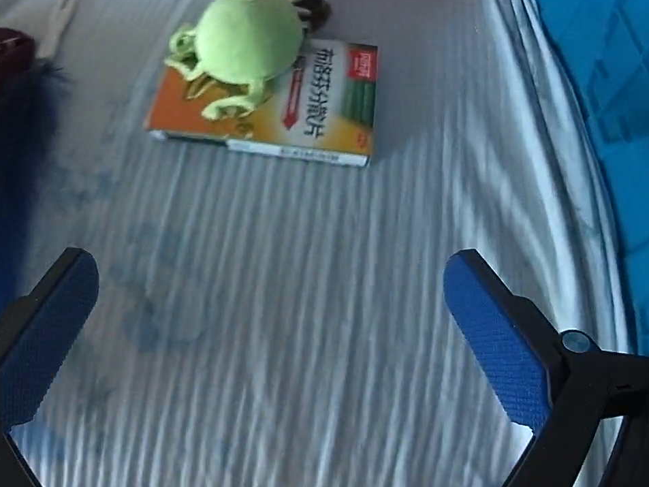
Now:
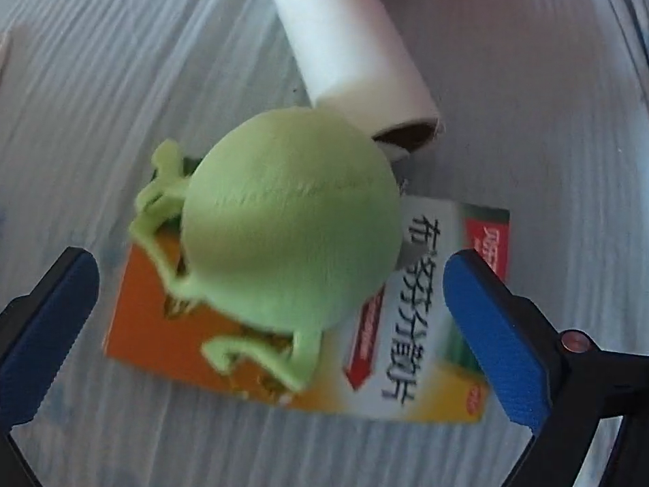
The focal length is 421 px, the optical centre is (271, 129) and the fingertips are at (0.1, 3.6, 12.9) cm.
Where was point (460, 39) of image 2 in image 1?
out of view
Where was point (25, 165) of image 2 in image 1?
[93, 57]
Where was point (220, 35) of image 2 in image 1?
out of view
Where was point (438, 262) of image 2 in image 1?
[333, 67]
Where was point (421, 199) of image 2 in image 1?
[322, 40]
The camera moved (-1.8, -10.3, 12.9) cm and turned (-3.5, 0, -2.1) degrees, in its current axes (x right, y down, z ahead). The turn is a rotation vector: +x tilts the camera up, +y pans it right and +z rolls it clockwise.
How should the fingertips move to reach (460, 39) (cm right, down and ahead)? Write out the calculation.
Same point in image 1: out of view, so can't triangulate
Estimated depth ≈ 19.9 cm
Right of the camera ≈ 9.8 cm
Down from the camera ≈ -4.6 cm
Offset = (right, down, depth) - fingertips = (9.8, -4.6, 19.9) - (0.1, 3.6, 12.9) = (9.7, -8.2, 7.0) cm
Would closing now pinch that exact spot? no
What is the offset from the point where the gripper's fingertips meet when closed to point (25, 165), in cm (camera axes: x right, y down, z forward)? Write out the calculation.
Same point in image 1: (93, 57)
Lens distortion: too large to triangulate
Estimated depth ≈ 18.6 cm
Right of the camera ≈ -12.5 cm
Down from the camera ≈ 1.9 cm
Offset = (right, down, depth) - fingertips = (-12.5, 1.9, 18.6) - (0.1, 3.6, 12.9) = (-12.6, -1.7, 5.7) cm
Would closing now pinch that exact spot? no
